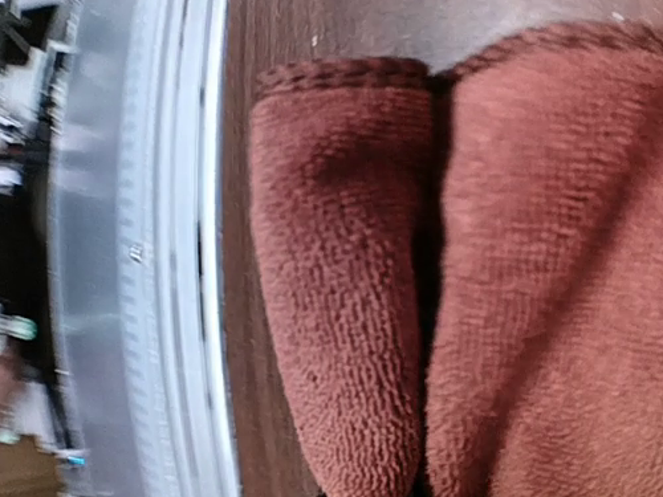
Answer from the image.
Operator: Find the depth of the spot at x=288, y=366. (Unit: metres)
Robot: Around 0.078 metres
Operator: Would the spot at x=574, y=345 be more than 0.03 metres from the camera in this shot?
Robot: Yes
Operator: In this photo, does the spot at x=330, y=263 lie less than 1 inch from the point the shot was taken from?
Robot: No
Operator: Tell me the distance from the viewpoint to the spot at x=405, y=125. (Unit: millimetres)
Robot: Around 72 millimetres
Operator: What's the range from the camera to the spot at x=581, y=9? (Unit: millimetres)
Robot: Around 65 millimetres
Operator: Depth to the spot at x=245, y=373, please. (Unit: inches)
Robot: Around 6.0 inches
